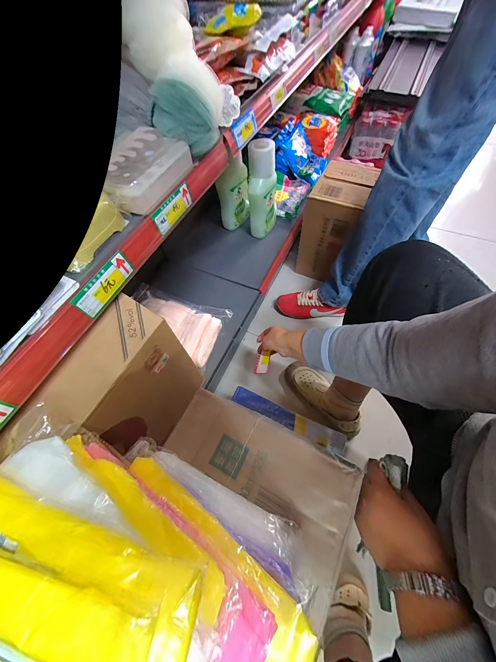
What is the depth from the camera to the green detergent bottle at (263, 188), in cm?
78.5
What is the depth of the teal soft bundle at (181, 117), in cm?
37.2
